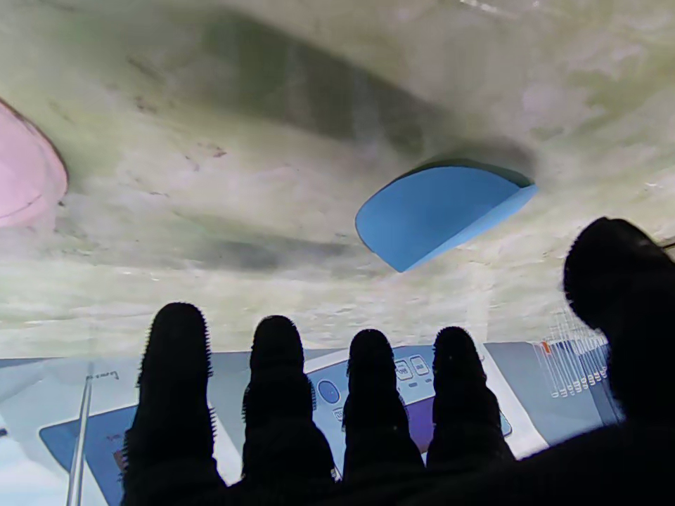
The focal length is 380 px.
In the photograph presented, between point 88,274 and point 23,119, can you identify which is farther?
point 88,274

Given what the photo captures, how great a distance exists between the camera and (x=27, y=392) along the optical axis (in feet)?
1.154

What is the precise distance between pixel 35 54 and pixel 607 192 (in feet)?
0.682

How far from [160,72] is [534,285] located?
0.309m

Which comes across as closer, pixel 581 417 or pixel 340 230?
pixel 340 230

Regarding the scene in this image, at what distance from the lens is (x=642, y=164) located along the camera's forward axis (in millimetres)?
148

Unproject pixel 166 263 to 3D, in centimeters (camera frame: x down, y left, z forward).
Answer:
(0.5, 7.7, 18.3)

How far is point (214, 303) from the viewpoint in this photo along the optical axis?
24.5 centimetres

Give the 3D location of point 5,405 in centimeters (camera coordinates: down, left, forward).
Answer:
(12.7, 27.6, 34.3)

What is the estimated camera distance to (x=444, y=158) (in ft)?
0.431

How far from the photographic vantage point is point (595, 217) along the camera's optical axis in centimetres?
19.4

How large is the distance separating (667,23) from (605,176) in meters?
0.079

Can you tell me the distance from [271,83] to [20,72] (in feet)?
0.171

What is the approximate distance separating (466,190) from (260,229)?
0.086 meters

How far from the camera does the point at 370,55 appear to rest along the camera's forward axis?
0.091 meters

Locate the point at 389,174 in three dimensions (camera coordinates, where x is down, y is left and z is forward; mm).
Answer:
(-28, -19, 137)

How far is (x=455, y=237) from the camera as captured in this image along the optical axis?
0.588 feet

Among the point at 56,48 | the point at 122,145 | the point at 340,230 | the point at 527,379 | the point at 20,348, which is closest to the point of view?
the point at 56,48

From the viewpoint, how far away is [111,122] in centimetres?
10.3

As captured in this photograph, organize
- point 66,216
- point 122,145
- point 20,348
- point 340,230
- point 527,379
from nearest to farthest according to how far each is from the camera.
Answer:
1. point 122,145
2. point 66,216
3. point 340,230
4. point 20,348
5. point 527,379

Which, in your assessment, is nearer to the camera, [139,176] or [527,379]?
[139,176]

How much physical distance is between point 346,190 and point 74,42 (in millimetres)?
86

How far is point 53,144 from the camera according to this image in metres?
0.108
